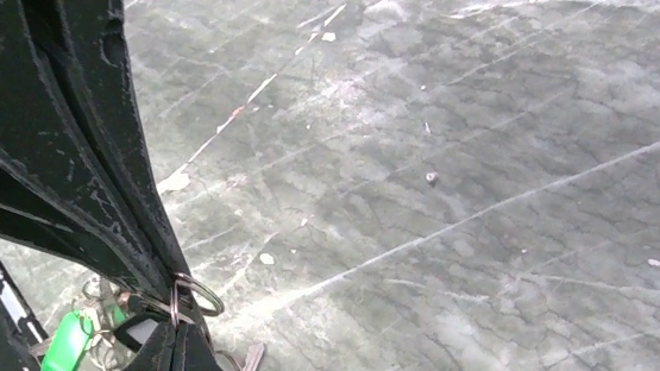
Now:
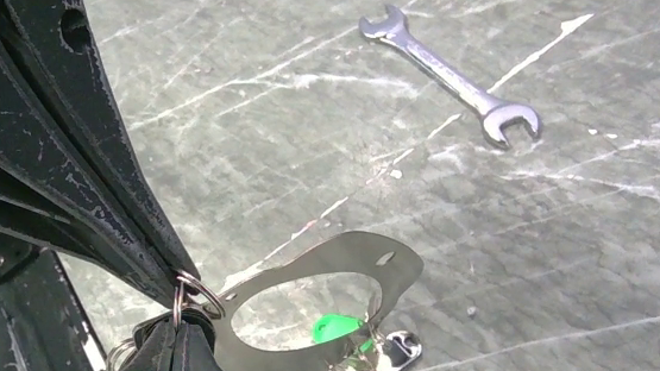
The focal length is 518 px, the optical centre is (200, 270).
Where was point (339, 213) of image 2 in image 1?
[268, 93]
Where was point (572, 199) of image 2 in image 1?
[537, 26]
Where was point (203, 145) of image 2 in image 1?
hidden
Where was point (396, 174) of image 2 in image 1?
[329, 37]
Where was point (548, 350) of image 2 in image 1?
[526, 206]
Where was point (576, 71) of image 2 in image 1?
out of view
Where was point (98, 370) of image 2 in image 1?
[17, 319]
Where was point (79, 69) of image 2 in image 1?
moved
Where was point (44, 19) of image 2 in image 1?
moved
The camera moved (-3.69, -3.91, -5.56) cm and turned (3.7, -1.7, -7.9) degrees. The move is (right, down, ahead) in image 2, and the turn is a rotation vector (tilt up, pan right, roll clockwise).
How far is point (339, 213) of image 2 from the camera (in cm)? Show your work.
In image 1: (268, 93)
Lens distortion: small
Corrected for the turn = (268, 93) rotated by (-3.7, 1.7, 7.9) degrees = (303, 141)
Disparity in y = 141 - 213 = -72 px
Pixels from centre = 141 - 270 = -129 px
Depth = (focal length × move down - pixels from centre × move ahead) / disparity = (518 × (-3.91) - (-129) × (-5.56)) / (-72) = (-2025.38 - 717.24) / (-72) = -2742.62 / (-72) = 38.1 cm
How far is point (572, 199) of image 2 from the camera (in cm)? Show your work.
In image 1: (537, 26)
Lens distortion: small
Corrected for the turn = (537, 26) rotated by (-3.7, 1.7, 7.9) degrees = (579, 110)
Disparity in y = 110 - 199 = -89 px
Pixels from centre = 110 - 270 = -160 px
Depth = (focal length × move down - pixels from centre × move ahead) / disparity = (518 × (-3.91) - (-160) × (-5.56)) / (-89) = (-2025.38 - 889.6) / (-89) = -2914.98 / (-89) = 32.8 cm
